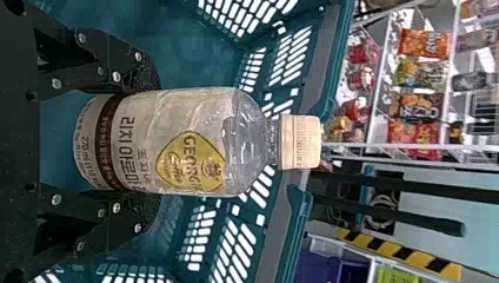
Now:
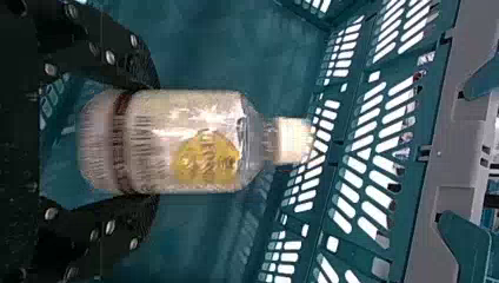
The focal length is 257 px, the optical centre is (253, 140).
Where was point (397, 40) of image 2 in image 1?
[281, 75]
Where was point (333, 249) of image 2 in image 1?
[236, 214]
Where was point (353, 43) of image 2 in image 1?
[258, 67]
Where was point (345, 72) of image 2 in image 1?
[251, 89]
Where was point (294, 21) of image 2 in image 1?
[215, 41]
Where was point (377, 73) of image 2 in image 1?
[269, 94]
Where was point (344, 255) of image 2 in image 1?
[242, 216]
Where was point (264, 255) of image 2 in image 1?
[187, 225]
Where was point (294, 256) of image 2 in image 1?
[211, 221]
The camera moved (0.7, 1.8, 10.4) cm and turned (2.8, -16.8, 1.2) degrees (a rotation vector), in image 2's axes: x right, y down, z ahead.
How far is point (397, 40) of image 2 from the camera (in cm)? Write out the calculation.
Match in image 1: (281, 75)
Lens distortion: small
With the camera's turn undone = (281, 75) rotated by (-2.8, 16.8, -1.2) degrees = (360, 82)
Shift in y = 82 - 40 = 42 px
Pixels from centre = 82 - 140 = -58 px
Depth = (focal length * move down - pixels from centre * move ahead) / shift = (257 * 1.8 - (-58) * 10.4) / 42 = (462.6 - (-603.2)) / 42 = 1065.8 / 42 = 25.4 cm
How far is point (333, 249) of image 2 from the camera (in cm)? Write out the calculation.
Match in image 1: (236, 214)
Lens distortion: small
With the camera's turn undone = (236, 214) rotated by (-2.8, 16.8, -1.2) degrees = (315, 229)
Shift in y = 229 - 249 = -20 px
Pixels from centre = 229 - 140 = 89 px
Depth = (focal length * move down - pixels from centre * move ahead) / shift = (257 * 1.8 - 89 * 10.4) / (-20) = (462.6 - 925.6) / (-20) = -463 / (-20) = 23.1 cm
